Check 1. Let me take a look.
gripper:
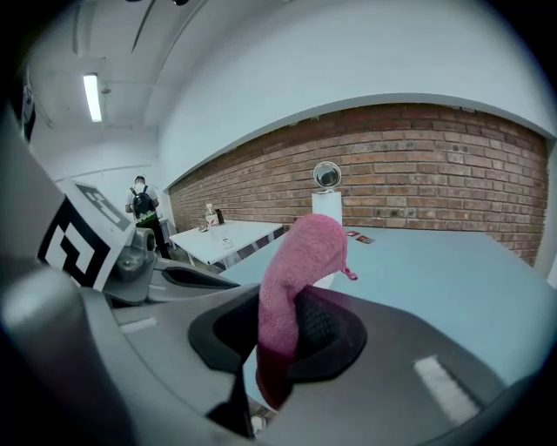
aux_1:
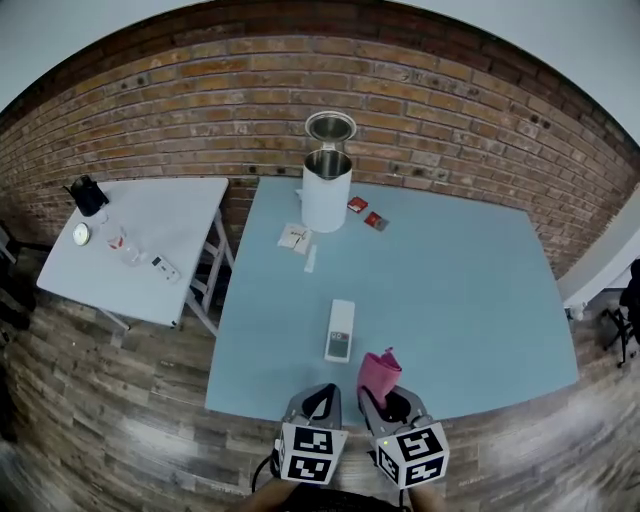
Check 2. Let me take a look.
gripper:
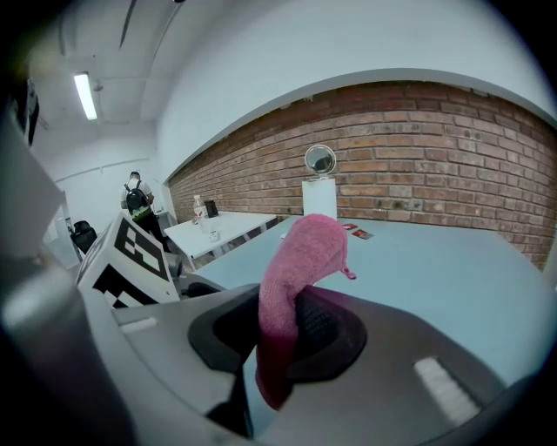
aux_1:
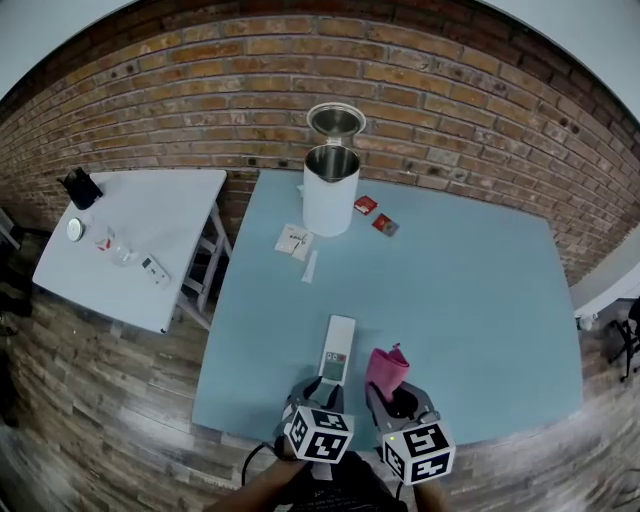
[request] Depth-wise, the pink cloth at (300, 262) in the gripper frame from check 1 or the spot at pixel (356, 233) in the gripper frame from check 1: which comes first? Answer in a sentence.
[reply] Looking at the pink cloth at (300, 262) in the gripper frame from check 1 and the spot at pixel (356, 233) in the gripper frame from check 1, what sits nearer the lens is the pink cloth at (300, 262) in the gripper frame from check 1.
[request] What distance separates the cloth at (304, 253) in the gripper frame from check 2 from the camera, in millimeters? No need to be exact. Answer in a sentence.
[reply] The distance between the lens and the cloth at (304, 253) in the gripper frame from check 2 is 89 millimeters.
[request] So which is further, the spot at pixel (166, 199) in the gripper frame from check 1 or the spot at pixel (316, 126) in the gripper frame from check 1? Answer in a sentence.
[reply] Ranking the spot at pixel (166, 199) in the gripper frame from check 1 and the spot at pixel (316, 126) in the gripper frame from check 1 by depth, the farther comes out as the spot at pixel (166, 199) in the gripper frame from check 1.
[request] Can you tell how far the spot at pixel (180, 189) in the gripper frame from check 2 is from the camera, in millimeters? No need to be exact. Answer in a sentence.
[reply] The spot at pixel (180, 189) in the gripper frame from check 2 is at a depth of 2092 millimeters.
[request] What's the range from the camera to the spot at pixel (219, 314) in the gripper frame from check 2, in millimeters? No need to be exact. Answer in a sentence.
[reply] The camera is separated from the spot at pixel (219, 314) in the gripper frame from check 2 by 51 millimeters.
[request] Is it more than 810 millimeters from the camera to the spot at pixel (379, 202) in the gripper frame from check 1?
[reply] No.
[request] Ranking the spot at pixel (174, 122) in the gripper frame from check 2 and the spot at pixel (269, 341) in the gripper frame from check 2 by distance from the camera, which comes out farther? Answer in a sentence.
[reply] Of the spot at pixel (174, 122) in the gripper frame from check 2 and the spot at pixel (269, 341) in the gripper frame from check 2, the camera is farther from the spot at pixel (174, 122) in the gripper frame from check 2.
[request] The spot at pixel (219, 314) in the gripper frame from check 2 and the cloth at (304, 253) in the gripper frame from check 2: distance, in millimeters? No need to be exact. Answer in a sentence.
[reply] The actual distance between the spot at pixel (219, 314) in the gripper frame from check 2 and the cloth at (304, 253) in the gripper frame from check 2 is close to 63 millimeters.
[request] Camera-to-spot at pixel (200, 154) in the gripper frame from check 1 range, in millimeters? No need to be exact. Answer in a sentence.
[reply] From where the picture was taken, the spot at pixel (200, 154) in the gripper frame from check 1 is about 1201 millimeters away.
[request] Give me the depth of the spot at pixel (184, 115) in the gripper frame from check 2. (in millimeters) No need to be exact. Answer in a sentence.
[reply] Relative to the camera, the spot at pixel (184, 115) in the gripper frame from check 2 sits at a depth of 1120 millimeters.
